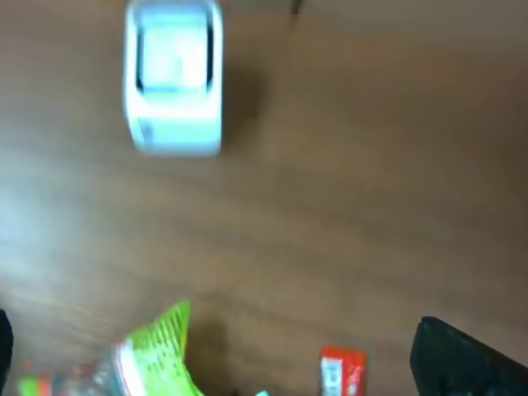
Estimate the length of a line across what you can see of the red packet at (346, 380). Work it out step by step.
Actual size ~ 3.4 cm
Endpoints: (321, 380), (364, 380)
Size in pixels = 364 - 321 = 43 px
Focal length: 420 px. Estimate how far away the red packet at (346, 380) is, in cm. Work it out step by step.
Depth = focal length * actual size / size in pixels = 420 * 3.4 / 43 = 33.2 cm
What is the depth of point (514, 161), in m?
0.409
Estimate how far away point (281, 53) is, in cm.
46.4
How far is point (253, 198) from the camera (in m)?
0.405
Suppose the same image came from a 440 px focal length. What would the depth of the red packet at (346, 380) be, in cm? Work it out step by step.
Depth = focal length * actual size / size in pixels = 440 * 3.4 / 43 = 34.8 cm
